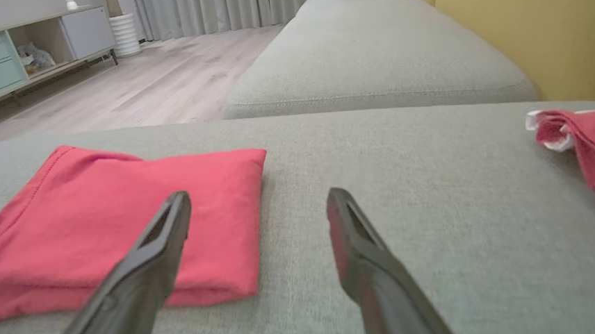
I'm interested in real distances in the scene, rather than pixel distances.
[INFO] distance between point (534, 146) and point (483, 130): 0.046m
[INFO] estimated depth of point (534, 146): 0.313m
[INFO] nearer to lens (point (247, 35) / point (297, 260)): point (297, 260)
